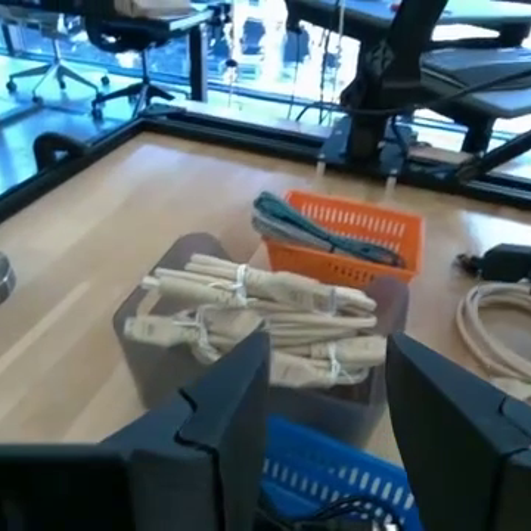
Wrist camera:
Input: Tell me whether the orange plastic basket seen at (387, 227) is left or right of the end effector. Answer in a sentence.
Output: Relative to the end effector, the orange plastic basket seen at (387, 227) falls on the right.
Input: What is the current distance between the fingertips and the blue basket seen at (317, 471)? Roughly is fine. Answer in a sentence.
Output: Measured at the fingertips, my distance to the blue basket seen at (317, 471) is 0.21 metres.
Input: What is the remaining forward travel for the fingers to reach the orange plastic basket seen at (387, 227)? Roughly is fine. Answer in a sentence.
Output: The forward offset of the orange plastic basket seen at (387, 227) from the gripper's fingertips along the approach axis is 0.41 metres.
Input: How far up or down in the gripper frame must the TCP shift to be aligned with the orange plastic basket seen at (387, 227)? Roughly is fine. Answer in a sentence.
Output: The TCP, moving up or down in the gripper's frame to center on the orange plastic basket seen at (387, 227), needs to go 0.08 metres down.
